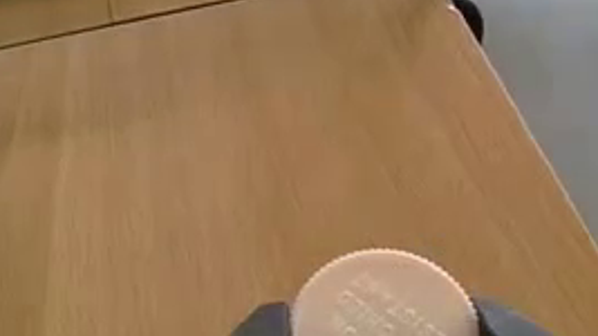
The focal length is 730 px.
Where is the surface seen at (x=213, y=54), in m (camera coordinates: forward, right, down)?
(0.209, -0.024, -0.032)

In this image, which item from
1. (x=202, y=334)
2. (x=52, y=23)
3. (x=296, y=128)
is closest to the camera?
(x=202, y=334)

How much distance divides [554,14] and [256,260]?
162.3 centimetres

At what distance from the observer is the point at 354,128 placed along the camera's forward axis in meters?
0.193

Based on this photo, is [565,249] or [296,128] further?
[296,128]

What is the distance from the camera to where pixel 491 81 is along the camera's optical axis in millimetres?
202

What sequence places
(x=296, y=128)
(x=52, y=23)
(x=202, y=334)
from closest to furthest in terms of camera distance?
1. (x=202, y=334)
2. (x=296, y=128)
3. (x=52, y=23)

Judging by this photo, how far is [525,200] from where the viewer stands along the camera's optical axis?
0.179 metres

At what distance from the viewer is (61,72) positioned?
0.677ft

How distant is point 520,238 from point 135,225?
3.66 inches

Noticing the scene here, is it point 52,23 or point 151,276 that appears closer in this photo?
point 151,276

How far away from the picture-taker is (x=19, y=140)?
0.630 feet

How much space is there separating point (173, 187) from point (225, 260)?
0.025 meters

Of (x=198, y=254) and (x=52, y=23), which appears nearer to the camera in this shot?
(x=198, y=254)

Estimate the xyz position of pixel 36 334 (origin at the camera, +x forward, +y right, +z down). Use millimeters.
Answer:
(160, -58, 37)

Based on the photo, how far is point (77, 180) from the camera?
18.4 cm

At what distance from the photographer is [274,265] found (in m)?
0.169

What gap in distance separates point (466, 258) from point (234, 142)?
0.067 meters

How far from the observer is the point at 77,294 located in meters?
0.165

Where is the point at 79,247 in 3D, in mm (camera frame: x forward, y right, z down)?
(173, -52, 19)

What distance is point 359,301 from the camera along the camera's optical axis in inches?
3.76

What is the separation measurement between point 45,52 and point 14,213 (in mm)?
54

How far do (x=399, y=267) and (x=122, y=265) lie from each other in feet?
0.299
